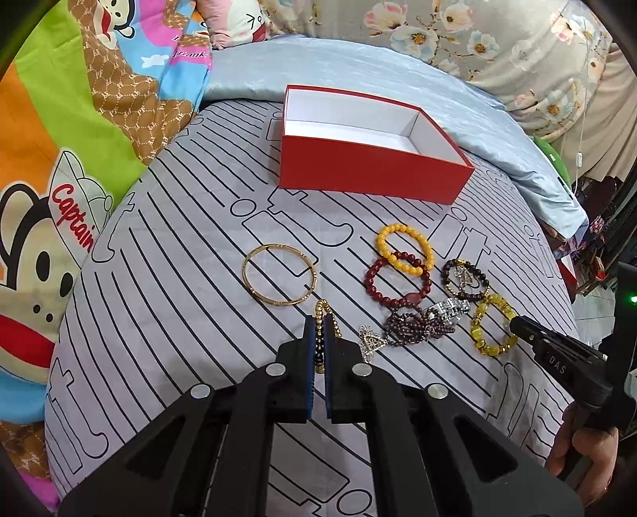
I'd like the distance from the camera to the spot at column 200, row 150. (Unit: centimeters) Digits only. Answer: 27.2
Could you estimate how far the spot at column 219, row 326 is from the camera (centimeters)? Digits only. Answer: 16.7
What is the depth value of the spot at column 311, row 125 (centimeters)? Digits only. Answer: 34.4
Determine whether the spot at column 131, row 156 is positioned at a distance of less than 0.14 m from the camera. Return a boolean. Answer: false
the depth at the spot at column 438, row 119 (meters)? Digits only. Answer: 0.393
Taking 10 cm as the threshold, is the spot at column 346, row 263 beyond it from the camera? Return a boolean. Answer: true
